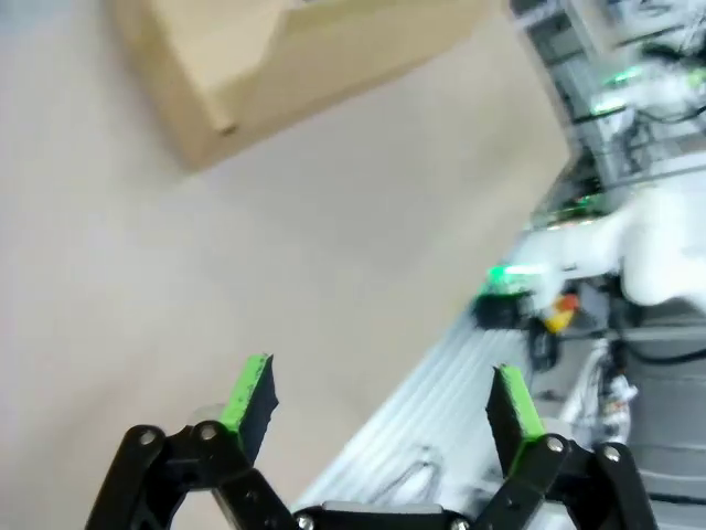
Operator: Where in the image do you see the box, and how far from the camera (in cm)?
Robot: (286, 65), 25.1cm
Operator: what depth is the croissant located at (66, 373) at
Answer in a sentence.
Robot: The camera can't see the croissant from here.
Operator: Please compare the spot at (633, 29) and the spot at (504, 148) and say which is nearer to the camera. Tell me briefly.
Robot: Closer: the spot at (504, 148)
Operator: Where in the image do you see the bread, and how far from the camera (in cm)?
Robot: The camera can't see the bread from here.
